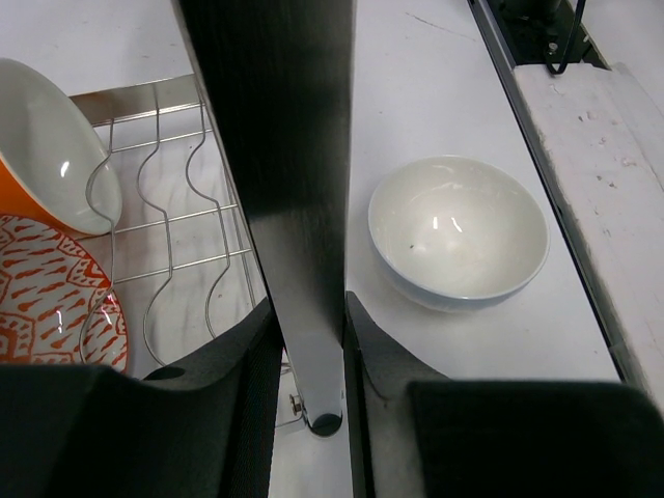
Comparing how far the patterned bowl at 52,301 and the orange-sided bowl at 47,145 are from the camera, the nearer is the patterned bowl.
The estimated width of the loose white bowl at 457,231 is 11.6 cm.
As far as I can tell, the loose white bowl at 457,231 is 32.5 cm from the camera.
